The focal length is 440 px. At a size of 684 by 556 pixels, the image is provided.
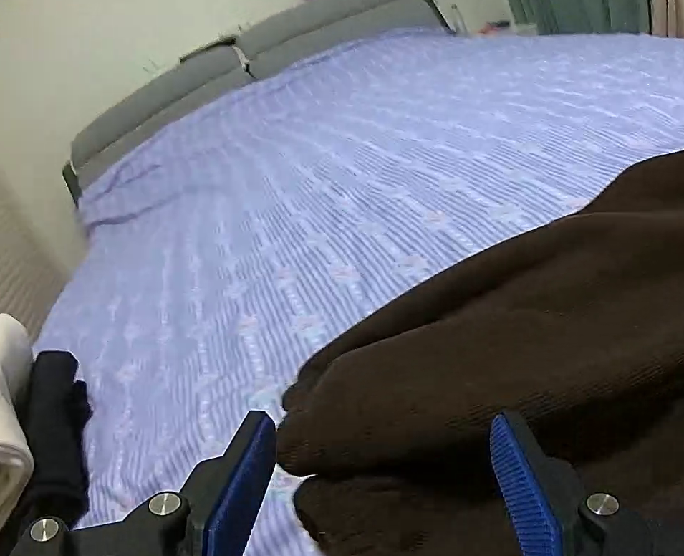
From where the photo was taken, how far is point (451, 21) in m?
2.045

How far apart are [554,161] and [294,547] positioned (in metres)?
0.423

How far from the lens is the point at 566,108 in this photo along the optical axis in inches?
20.85

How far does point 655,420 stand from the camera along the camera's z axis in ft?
0.508

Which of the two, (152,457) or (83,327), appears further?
(83,327)

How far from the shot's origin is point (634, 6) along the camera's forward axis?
4.024ft

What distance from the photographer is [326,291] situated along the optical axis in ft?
1.283

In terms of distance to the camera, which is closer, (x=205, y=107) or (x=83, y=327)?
(x=83, y=327)

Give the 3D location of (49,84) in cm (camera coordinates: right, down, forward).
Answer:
(-140.3, -93.3, 161.9)

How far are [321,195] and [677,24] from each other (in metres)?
1.780

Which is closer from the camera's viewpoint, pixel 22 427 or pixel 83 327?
pixel 22 427

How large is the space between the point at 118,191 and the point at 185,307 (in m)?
1.055

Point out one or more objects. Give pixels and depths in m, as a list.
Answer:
- grey headboard (274, 43): 1.695 m
- lilac bed sheet (317, 193): 0.583 m

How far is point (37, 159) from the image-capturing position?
172.5cm

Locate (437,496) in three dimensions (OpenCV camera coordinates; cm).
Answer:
(4.0, 9.3, 16.9)

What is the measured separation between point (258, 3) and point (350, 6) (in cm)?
44.5

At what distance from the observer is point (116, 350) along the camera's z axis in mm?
487

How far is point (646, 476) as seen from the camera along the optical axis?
0.142 metres
